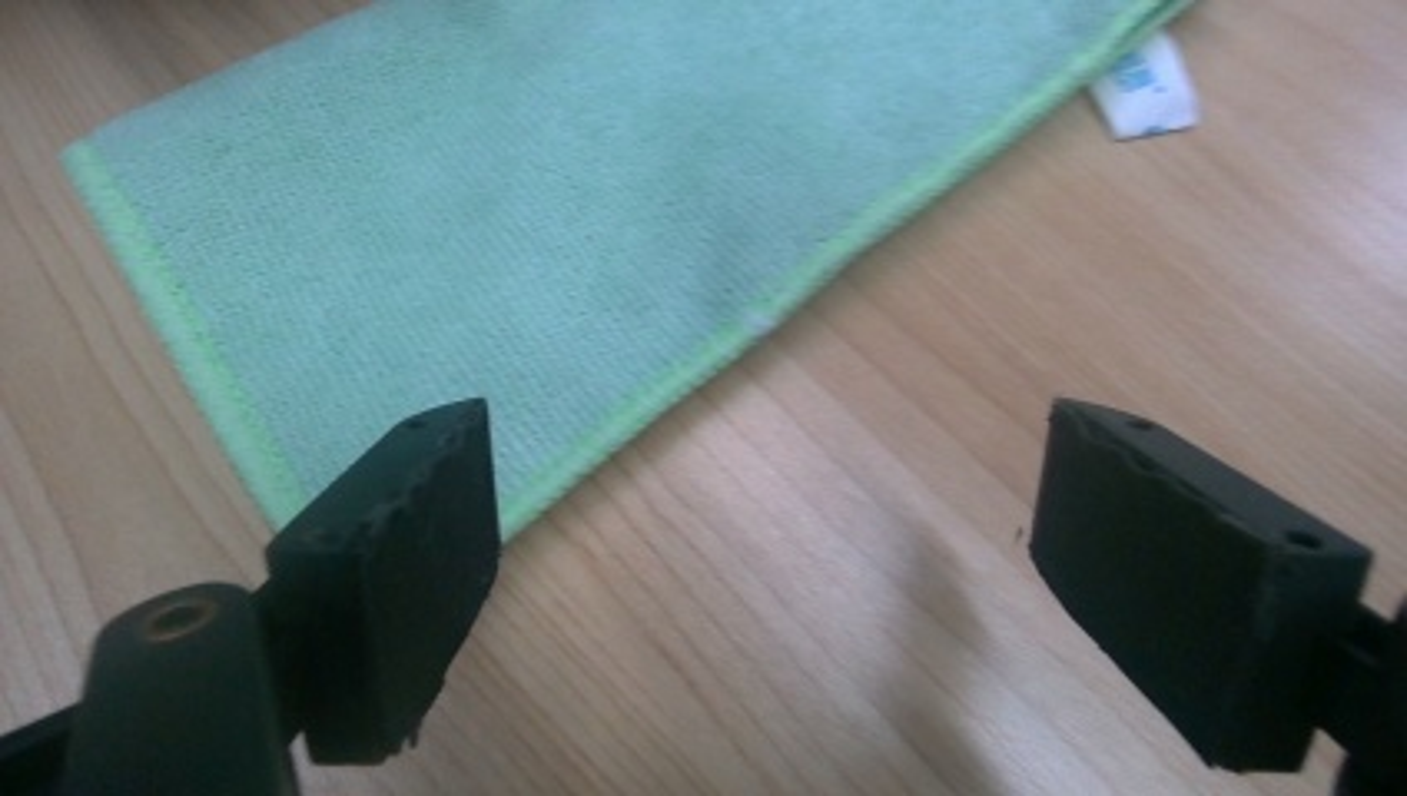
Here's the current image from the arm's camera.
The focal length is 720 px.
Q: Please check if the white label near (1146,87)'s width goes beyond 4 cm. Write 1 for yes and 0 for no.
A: 0
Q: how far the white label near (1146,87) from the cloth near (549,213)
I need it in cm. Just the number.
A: 14.1
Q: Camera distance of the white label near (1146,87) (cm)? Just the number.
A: 16.7
